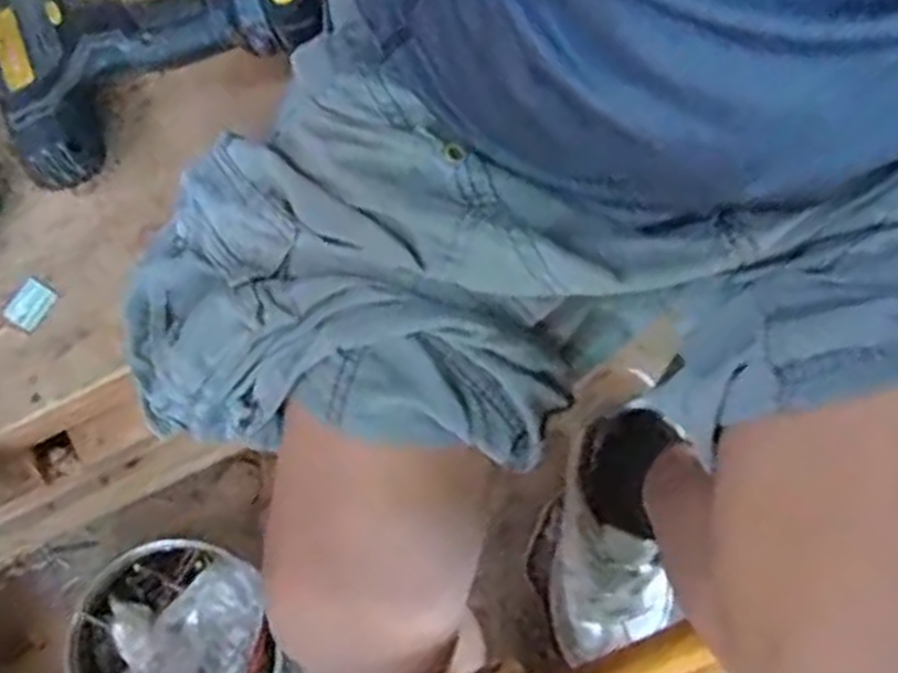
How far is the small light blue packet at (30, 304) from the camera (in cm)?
52.9
